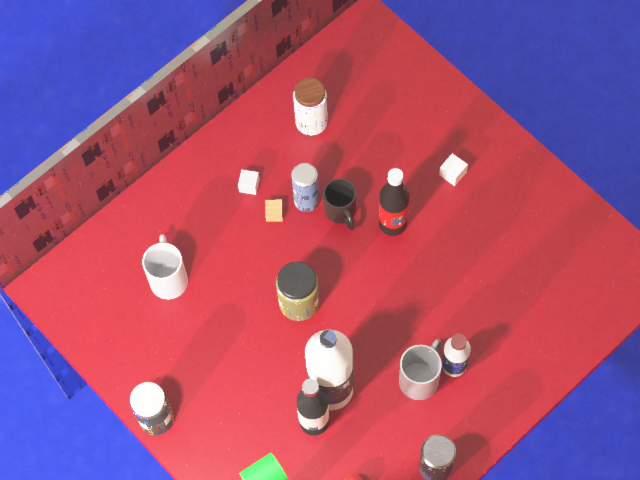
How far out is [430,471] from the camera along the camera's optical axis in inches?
105.93

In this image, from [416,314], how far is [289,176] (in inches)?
16.20

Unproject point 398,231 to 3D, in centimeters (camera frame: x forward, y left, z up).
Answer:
(295.6, -16.4, 1.8)

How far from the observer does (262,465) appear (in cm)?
219.3

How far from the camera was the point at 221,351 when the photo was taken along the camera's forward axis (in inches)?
113.52

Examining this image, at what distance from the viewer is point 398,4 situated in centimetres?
410.9

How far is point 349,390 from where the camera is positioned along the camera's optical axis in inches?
109.21

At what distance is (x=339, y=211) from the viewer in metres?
2.931

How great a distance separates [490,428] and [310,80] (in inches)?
31.77

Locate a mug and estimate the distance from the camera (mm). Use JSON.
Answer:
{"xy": [340, 202], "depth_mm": 3003}

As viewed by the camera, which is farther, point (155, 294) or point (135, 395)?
point (155, 294)

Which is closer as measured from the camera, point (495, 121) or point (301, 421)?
point (301, 421)

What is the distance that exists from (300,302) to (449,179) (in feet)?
1.476

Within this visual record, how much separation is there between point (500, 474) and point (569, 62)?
1.211 meters

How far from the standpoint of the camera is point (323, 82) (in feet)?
10.246

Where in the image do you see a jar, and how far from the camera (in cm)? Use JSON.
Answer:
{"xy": [151, 408], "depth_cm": 269.3}

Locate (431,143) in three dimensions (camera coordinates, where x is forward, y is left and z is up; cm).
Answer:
(305.7, -24.0, 20.8)

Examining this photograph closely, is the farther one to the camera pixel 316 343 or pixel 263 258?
pixel 263 258

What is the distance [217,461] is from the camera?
2.794 m
